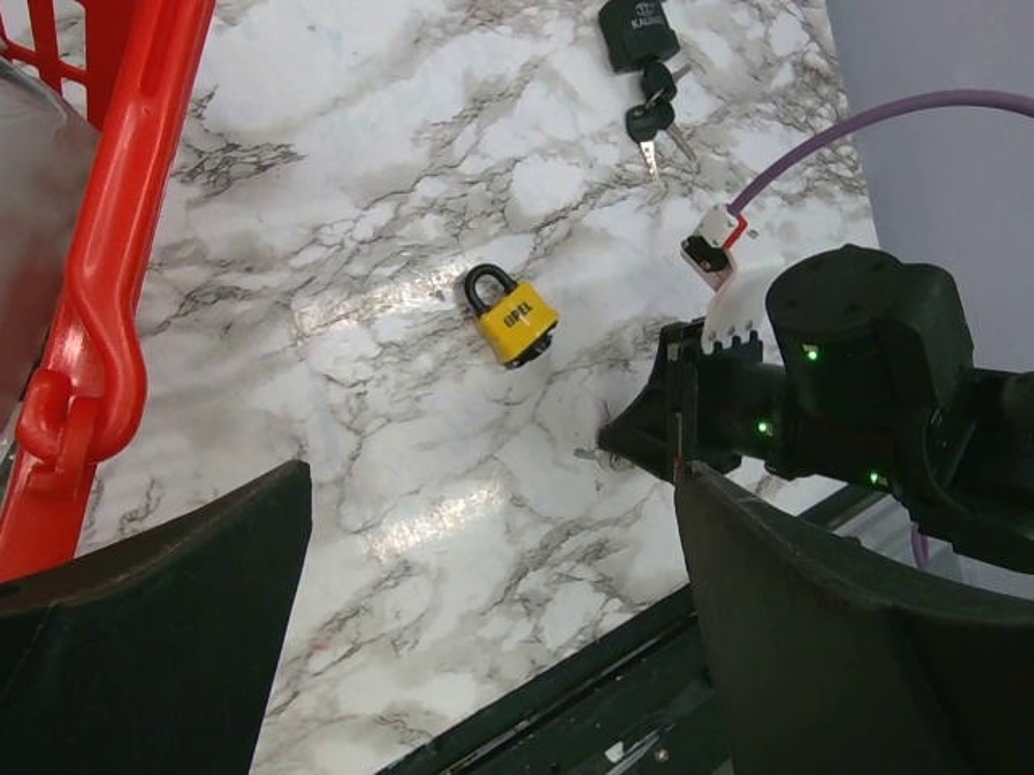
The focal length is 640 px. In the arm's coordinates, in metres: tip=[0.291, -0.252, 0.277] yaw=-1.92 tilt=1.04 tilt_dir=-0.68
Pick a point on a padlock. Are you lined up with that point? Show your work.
Padlock: pixel (519, 323)
Going straight down, the gripper lands at: (298, 456)
Offset right in the image ~ 0.132 m
Offset up in the image ~ 0.087 m
Image right, in the arm's axes = (cos(yaw), sin(yaw)) = (cos(-1.92), sin(-1.92)) = (-0.342, -0.940)
Image up, in the arm's axes = (-sin(yaw), cos(yaw)) = (0.940, -0.342)
Move = offset right * image right + offset up * image up = 0.132 * (-0.342, -0.940) + 0.087 * (0.940, -0.342) = (0.037, -0.154) m
Goal = tip + move = (0.291, -0.252) + (0.037, -0.154) = (0.328, -0.406) m
Distance to move = sqrt(0.037**2 + (-0.154)**2) = 0.158 m
Lined up (within 0.02 m)? 0.158 >= 0.02, so no
